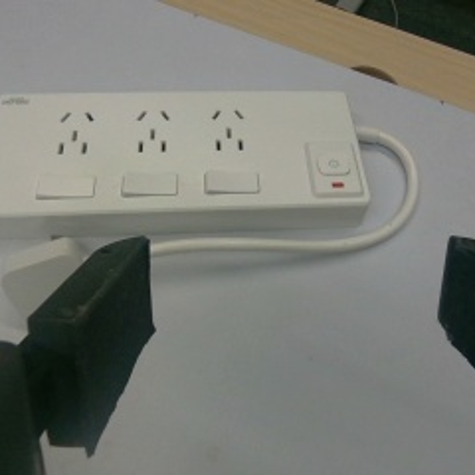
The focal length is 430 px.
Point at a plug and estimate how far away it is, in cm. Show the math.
Location: (34, 270)
Opposite edges: (8, 297), (67, 238)
Apparent size = sqrt((67 - 8)^2 + (297 - 238)^2) = 83 px
Real size: about 3.8 cm
Distance = focal length * real size / apparent size = 430 * 3.8 / 83 = 19.7 cm
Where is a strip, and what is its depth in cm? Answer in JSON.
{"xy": [169, 157], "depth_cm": 24.5}
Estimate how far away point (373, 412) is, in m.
0.205
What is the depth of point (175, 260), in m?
0.235
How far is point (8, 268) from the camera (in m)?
0.190
